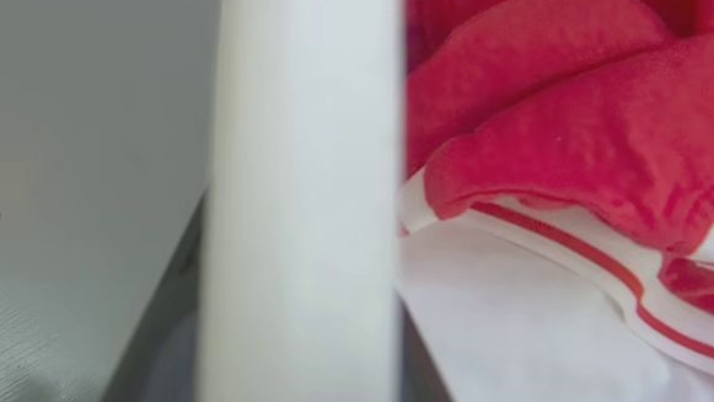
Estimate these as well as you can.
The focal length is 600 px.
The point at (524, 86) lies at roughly 0.134 m from the camera.
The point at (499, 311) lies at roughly 0.153 m from the camera.
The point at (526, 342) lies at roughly 0.154 m from the camera.
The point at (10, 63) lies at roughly 0.283 m from the camera.
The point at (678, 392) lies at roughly 0.166 m from the camera.
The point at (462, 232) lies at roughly 0.152 m from the camera.
